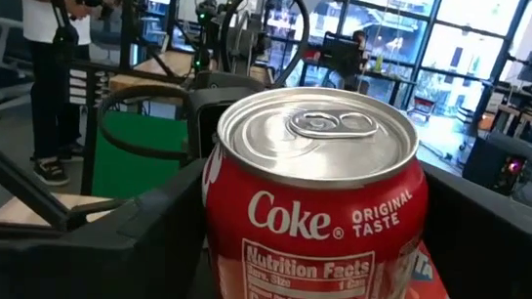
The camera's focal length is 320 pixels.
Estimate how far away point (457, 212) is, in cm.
7.9
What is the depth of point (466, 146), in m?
3.718
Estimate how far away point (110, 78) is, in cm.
144.8
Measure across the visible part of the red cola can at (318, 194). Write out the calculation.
Actual size ≈ 5.8 cm
Opposite edges: (203, 194), (427, 194)
Size in pixels = 427 - 203 = 224 px
